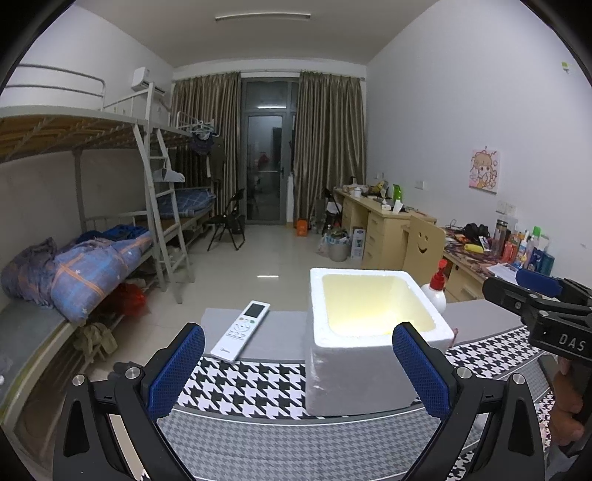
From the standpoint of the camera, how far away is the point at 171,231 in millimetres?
1797

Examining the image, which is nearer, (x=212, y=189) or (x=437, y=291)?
(x=437, y=291)

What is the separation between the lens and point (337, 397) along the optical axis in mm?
252

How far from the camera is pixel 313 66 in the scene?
2.830m

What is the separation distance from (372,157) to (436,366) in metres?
3.690

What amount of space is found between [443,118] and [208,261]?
288.8 centimetres

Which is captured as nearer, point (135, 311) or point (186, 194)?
point (135, 311)

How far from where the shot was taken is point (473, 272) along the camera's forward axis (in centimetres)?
77.8

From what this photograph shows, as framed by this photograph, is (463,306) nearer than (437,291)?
No

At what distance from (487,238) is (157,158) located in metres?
2.424

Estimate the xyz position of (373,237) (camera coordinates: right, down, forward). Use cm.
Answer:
(69.3, -18.7, 201.0)

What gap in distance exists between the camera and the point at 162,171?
158.5cm

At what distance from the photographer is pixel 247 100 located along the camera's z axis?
3.140 metres

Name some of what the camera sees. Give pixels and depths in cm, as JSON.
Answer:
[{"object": "black-and-white houndstooth cloth", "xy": [255, 385], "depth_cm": 32.9}]

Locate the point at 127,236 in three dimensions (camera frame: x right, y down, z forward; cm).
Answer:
(-126.9, -16.0, 134.7)

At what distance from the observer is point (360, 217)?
260.3 cm

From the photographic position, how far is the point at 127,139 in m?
1.571

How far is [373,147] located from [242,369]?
3.583 m
